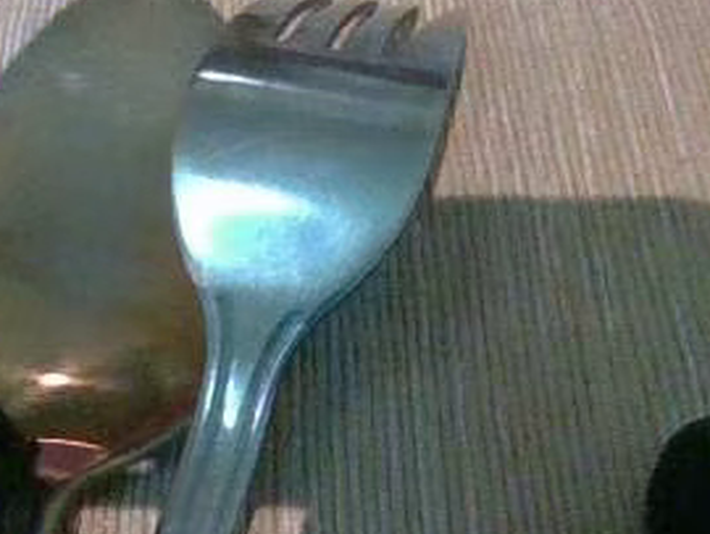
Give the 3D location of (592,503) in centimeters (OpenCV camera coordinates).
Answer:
(2.3, 2.3, 10.5)

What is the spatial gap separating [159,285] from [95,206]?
0.042ft

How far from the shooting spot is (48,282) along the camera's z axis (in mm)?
110

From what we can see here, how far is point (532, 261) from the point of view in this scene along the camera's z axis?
12.2cm

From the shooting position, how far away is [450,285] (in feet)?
0.392

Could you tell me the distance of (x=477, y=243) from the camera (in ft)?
0.403

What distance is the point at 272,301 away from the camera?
0.337 ft

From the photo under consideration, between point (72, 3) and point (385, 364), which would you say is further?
point (72, 3)

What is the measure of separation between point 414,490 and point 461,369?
15 mm

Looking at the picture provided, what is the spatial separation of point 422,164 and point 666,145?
39mm

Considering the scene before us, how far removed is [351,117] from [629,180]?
3.9 cm

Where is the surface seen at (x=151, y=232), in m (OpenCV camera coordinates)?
(-0.022, -0.004, 0.113)

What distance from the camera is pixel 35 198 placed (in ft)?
0.379

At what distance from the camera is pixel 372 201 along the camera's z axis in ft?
0.345

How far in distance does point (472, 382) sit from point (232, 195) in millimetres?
32

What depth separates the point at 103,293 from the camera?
109 mm

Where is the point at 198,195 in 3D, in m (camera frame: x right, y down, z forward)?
(-0.016, -0.007, 0.106)

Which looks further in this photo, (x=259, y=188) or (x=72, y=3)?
(x=72, y=3)

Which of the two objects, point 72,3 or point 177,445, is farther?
point 72,3

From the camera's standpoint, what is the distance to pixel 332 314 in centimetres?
11.7
